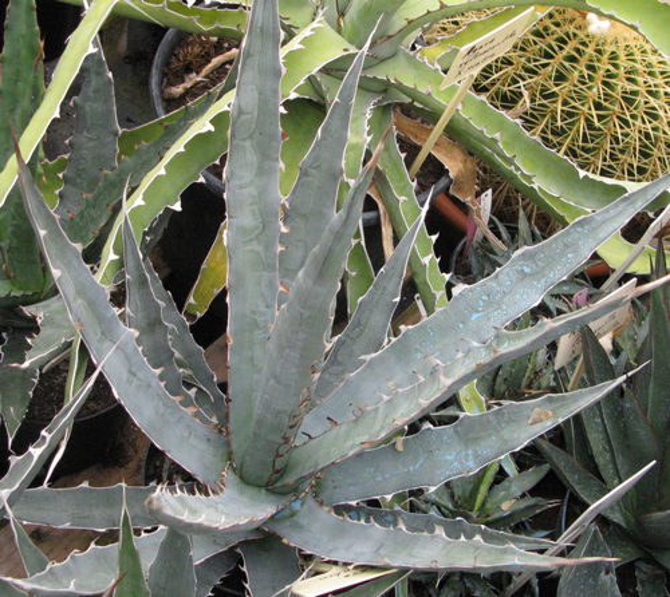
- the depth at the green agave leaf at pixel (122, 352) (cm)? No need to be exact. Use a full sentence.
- Seen from the camera, the green agave leaf at pixel (122, 352) lies at a depth of 62 cm.
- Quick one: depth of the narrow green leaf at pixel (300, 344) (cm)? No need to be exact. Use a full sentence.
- Seen from the camera, the narrow green leaf at pixel (300, 344) lies at a depth of 57 cm.
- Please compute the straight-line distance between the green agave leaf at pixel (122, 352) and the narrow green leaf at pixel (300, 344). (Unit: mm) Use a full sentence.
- The green agave leaf at pixel (122, 352) and the narrow green leaf at pixel (300, 344) are 126 mm apart.
